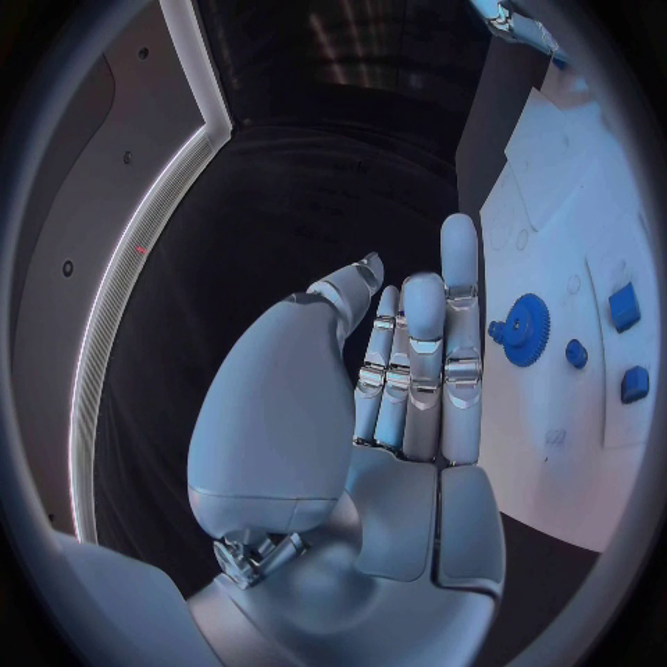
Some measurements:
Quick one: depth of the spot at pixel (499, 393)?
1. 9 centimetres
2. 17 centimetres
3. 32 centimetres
2. 17 centimetres
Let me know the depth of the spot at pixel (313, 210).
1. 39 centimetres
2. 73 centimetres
2. 73 centimetres
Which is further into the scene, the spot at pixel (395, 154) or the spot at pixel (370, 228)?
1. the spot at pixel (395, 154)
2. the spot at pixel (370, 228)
1. the spot at pixel (395, 154)
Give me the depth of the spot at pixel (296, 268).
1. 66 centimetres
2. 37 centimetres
1. 66 centimetres
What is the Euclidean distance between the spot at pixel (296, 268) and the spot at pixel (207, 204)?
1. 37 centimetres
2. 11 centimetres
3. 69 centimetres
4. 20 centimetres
3. 69 centimetres
